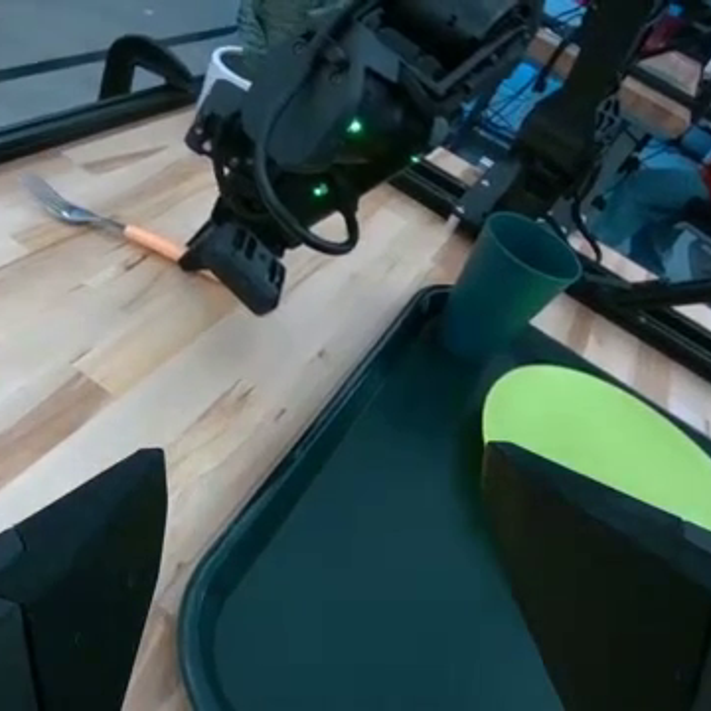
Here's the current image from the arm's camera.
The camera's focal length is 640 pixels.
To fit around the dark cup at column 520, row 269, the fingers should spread 6 cm.
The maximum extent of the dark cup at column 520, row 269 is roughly 12 cm.
